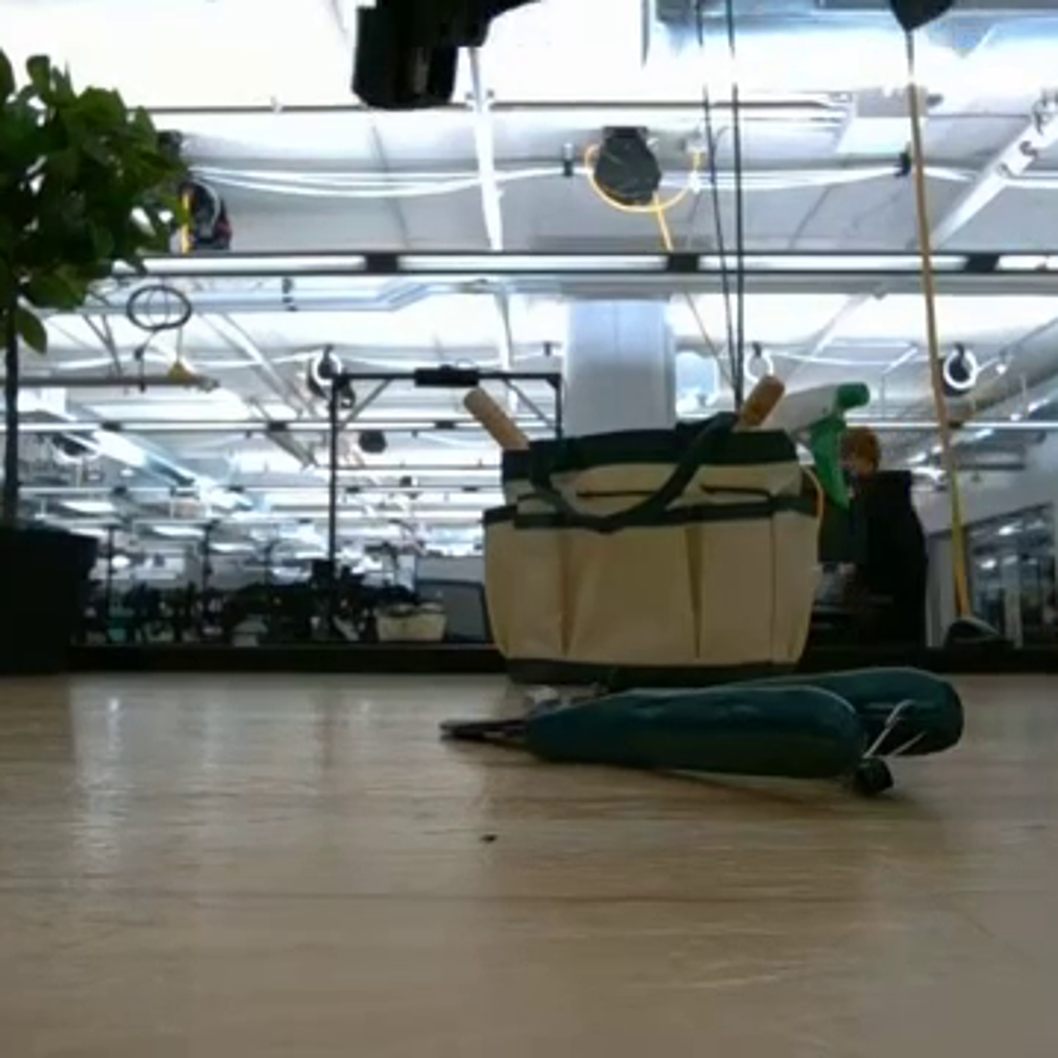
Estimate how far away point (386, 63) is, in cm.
35.2
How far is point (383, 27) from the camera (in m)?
0.347
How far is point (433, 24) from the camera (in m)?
0.343
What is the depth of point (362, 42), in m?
0.352
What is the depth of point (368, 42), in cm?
35.1
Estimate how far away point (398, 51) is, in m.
0.349
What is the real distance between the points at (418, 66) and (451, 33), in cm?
2.4
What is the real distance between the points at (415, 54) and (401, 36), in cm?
2.9
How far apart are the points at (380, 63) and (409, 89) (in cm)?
1.4
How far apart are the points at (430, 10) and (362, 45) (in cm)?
3.0
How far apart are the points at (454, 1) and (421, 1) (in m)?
0.011
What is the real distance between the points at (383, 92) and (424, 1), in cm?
3.5
